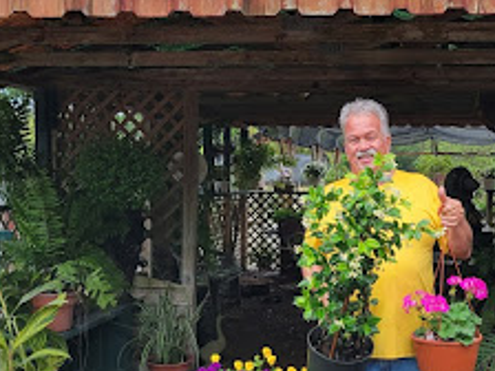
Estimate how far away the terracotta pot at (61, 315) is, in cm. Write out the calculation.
Edges: (31, 302), (76, 302)
True span ~ 25.5 cm
Span in pixels = 76 - 31 = 45 px
Focal length ~ 770 px
Distance from the camera = focal length * true span / span in pixels = 770 * 25.5 / 45 = 436.3 cm
